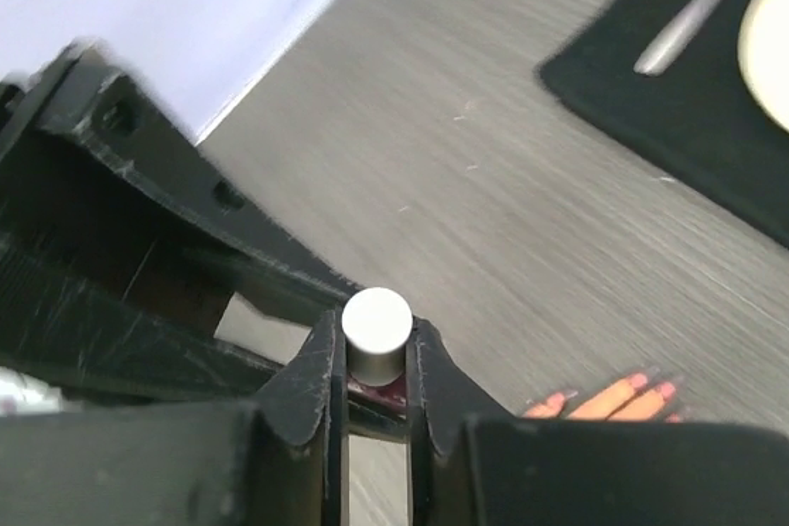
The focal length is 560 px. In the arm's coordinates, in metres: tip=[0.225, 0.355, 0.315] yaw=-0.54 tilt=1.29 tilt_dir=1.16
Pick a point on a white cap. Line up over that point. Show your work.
White cap: at (378, 320)
Going straight down, the gripper lands at: (546, 433)
Gap right in the image ~ 0.010 m (measured in the arm's xy plane; from this camera angle, the point appears left of the landing spot)
Gap up in the image ~ -0.005 m (measured in the arm's xy plane; from this camera angle, the point appears above the landing spot)
Image right, in the arm's axes = (cos(yaw), sin(yaw)) = (cos(-0.54), sin(-0.54)) = (0.858, -0.514)
Image up, in the arm's axes = (-sin(yaw), cos(yaw)) = (0.514, 0.858)
Move = gap right * image right + gap up * image up = 0.010 * (0.858, -0.514) + (-0.005) * (0.514, 0.858) = (0.006, -0.009) m
New position = tip + move = (0.225, 0.355) + (0.006, -0.009) = (0.231, 0.346) m
Distance to move = sqrt(0.006**2 + (-0.009)**2) = 0.011 m
Lined up before the move (within 0.02 m)? 0.011 < 0.02, so yes
